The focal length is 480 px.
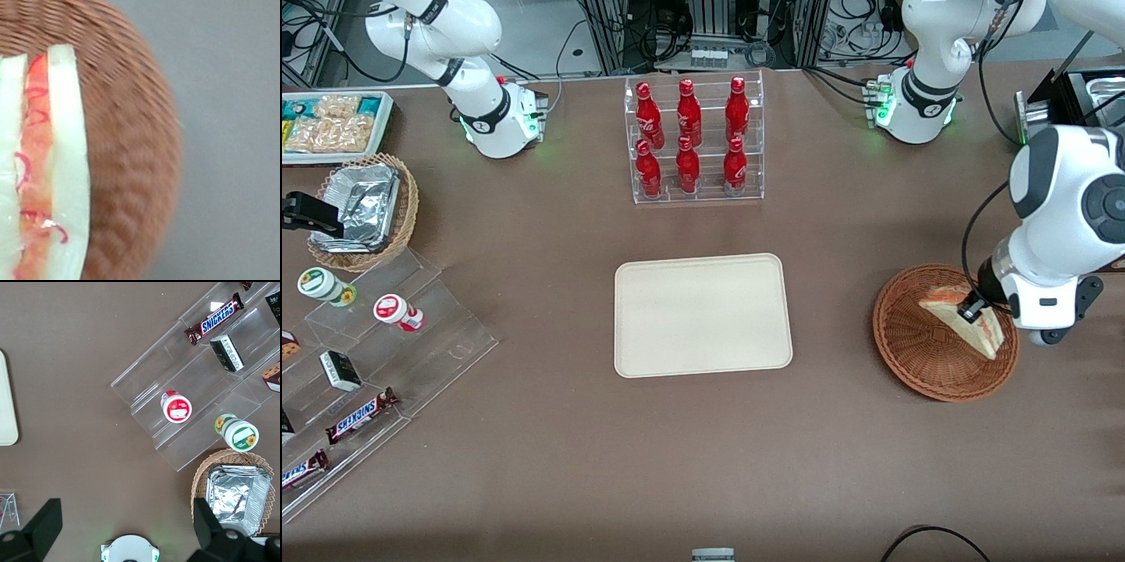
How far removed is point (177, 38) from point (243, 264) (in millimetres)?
202

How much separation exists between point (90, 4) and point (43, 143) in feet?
0.65

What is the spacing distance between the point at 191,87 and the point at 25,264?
29.2 cm

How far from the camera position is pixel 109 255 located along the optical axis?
14.70 inches

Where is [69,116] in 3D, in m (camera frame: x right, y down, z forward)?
(-0.026, -0.008, 0.172)

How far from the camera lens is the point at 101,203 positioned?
1.297 feet

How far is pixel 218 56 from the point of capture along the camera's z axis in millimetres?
412

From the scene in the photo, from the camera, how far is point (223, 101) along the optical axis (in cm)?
41.7

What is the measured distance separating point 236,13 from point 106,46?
0.390 ft

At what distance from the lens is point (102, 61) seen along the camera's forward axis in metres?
0.37

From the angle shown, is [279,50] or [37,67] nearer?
[37,67]

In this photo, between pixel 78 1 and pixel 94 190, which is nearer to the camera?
pixel 78 1

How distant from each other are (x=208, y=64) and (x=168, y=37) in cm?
3.9

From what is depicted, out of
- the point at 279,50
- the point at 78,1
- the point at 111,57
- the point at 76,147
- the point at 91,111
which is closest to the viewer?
the point at 76,147

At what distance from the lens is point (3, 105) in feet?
0.56

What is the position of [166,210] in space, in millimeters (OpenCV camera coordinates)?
(19, 51, 356)

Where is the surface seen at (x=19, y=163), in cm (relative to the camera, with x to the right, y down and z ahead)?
(-4.1, 0.8, 15.8)

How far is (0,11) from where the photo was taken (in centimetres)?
36.4

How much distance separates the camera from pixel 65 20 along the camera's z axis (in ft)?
1.17

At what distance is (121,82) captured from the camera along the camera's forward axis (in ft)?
1.21

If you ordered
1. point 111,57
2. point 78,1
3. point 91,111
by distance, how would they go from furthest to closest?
point 91,111 → point 111,57 → point 78,1

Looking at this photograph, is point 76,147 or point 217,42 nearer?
point 76,147

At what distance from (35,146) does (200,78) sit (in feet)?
0.88
